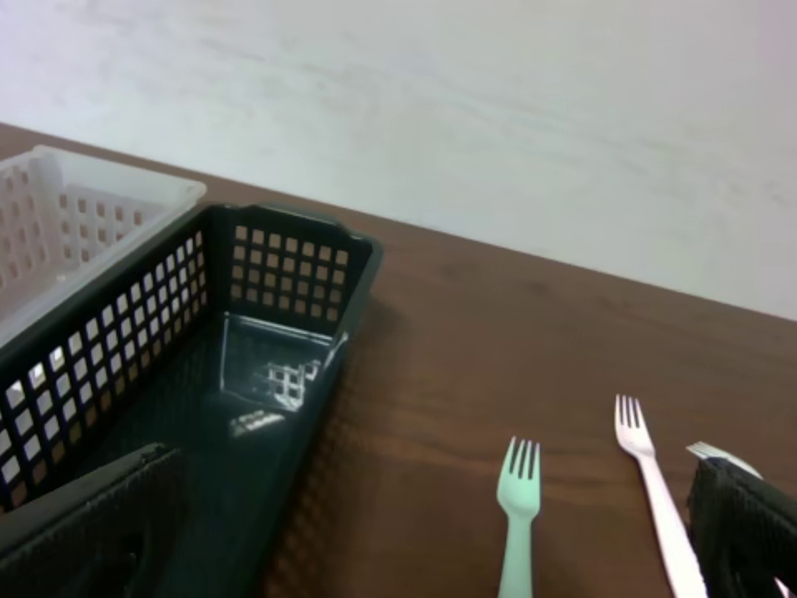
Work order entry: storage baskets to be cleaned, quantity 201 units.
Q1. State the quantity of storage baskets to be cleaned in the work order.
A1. The work order lists 201 units.

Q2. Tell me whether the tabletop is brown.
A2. Yes, the tabletop is brown.

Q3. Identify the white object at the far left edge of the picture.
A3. It is a white plastic basket with holes in its sides.

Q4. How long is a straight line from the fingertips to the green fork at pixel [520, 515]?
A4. 23.1 cm

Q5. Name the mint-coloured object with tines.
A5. A fork.

